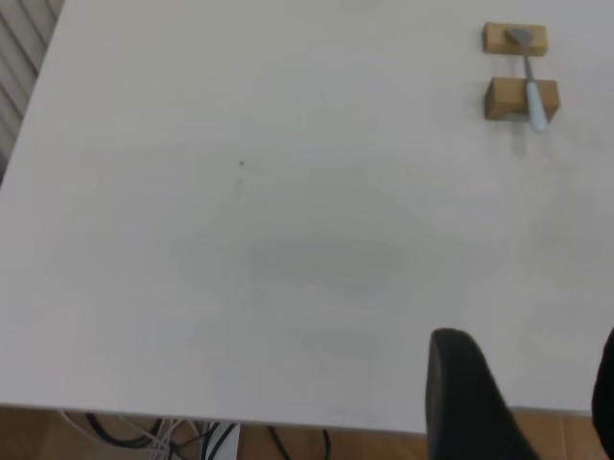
Q: Camera distance of pixel (89, 355)? Roughly is fine. Spell it out.
A: Forty-eight centimetres.
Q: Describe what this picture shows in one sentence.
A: A mostly bare white tabletop seen from above, with a small metallic utensil-like object resting across two wooden blocks near the top right, black gripper fingers at the lower right, and cables below the table's edge.
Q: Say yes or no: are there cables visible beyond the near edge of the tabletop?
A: Yes
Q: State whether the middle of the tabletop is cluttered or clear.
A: Mostly clear
